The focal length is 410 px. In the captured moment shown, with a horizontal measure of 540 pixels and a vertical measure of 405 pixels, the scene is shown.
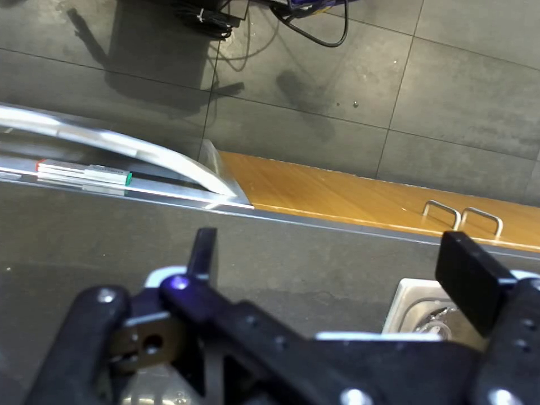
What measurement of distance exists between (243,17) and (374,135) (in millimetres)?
548

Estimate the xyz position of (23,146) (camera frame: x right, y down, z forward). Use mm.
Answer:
(-328, -74, 537)

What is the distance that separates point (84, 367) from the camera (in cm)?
8.2

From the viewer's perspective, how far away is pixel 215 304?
105 mm

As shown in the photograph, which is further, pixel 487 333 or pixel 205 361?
pixel 487 333

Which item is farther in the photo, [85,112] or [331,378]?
[85,112]

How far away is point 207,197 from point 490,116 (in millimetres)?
1253

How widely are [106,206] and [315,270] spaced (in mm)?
254

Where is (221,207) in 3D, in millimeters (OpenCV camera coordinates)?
(-57, 6, 481)

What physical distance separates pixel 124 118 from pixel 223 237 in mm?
848

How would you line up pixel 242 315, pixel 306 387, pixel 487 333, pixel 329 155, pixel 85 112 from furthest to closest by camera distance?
pixel 329 155
pixel 85 112
pixel 487 333
pixel 242 315
pixel 306 387

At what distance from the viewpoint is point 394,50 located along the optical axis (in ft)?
4.253

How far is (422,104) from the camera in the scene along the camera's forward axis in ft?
4.457

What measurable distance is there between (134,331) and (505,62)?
1.582 meters

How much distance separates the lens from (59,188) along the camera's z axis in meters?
0.420

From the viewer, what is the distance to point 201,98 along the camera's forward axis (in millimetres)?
1212

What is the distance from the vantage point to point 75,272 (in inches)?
17.44

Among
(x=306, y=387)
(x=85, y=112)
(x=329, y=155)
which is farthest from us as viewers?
(x=329, y=155)

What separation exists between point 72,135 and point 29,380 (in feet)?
0.981

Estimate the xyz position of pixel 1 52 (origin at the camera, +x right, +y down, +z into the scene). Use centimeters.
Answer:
(-71.7, -40.1, 108.0)

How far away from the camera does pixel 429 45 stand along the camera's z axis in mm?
1314

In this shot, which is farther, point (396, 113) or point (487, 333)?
point (396, 113)

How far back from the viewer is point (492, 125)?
1.426m
